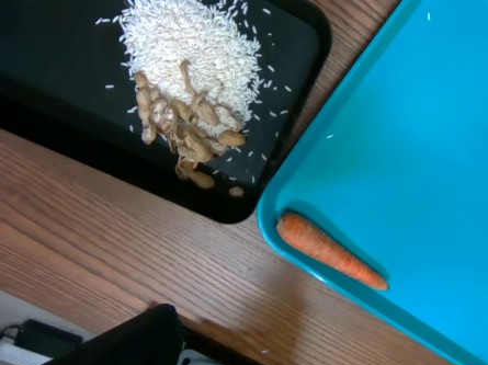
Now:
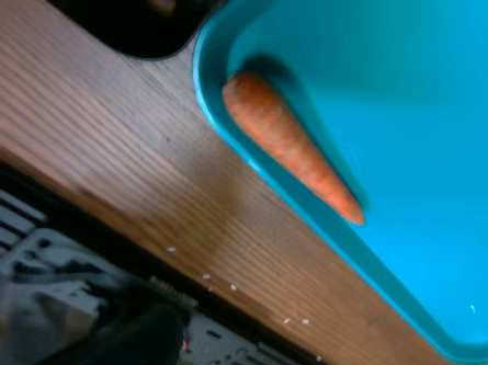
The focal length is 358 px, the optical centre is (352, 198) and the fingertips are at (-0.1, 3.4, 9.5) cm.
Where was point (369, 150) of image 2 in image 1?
[373, 236]
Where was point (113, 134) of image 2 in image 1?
[218, 275]
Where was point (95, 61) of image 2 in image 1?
[206, 235]
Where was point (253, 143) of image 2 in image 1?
[300, 252]
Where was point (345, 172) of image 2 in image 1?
[364, 256]
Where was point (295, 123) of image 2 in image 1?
[321, 233]
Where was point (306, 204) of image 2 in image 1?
[346, 285]
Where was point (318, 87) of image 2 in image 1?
[331, 207]
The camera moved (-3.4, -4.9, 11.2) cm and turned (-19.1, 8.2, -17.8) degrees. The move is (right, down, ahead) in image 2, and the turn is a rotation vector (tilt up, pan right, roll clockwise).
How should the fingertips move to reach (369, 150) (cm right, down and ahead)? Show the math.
Match in image 1: (373, 236)
Lens distortion: small
Corrected for the turn = (373, 236) rotated by (19.1, -8.2, 17.8) degrees = (328, 113)
Shift in x = 328 - 369 = -41 px
Pixels from centre = 328 - 352 = -24 px
Depth = (focal length * move right - pixels from centre * move ahead) / shift = (358 * (-3.4) - (-24) * 11.2) / (-41) = (-1217.2 - (-268.8)) / (-41) = -948.4 / (-41) = 23.1 cm
Right of the camera = (x - centre x) * depth / focal length = (369 - 352) * 23.1 / 358 = 1.1 cm
Down from the camera = (y - centre y) * depth / focal length = (150 - 198) * 23.1 / 358 = -3.1 cm
From the fingertips = (right, down, depth) - fingertips = (1.1, -3.1, 23.1) - (-0.1, 3.4, 9.5) = (1.2, -6.5, 13.6) cm
Is that point where the fingertips would close? no
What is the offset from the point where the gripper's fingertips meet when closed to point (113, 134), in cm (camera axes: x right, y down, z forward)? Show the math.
Match in image 1: (218, 275)
Lens distortion: small
Corrected for the turn = (218, 275) rotated by (19.1, -8.2, 17.8) degrees = (156, 101)
Shift in x = 156 - 113 = 43 px
Pixels from centre = 156 - 352 = -196 px
Depth = (focal length * move right - pixels from centre * move ahead) / shift = (358 * (-3.4) - (-196) * 11.2) / 43 = (-1217.2 - (-2195.2)) / 43 = 978 / 43 = 22.7 cm
Right of the camera ~ -15.3 cm
Down from the camera ~ -4.1 cm
From the fingertips = (right, down, depth) - fingertips = (-15.3, -4.1, 22.7) - (-0.1, 3.4, 9.5) = (-15.2, -7.5, 13.2) cm
Is that point where the fingertips would close? no
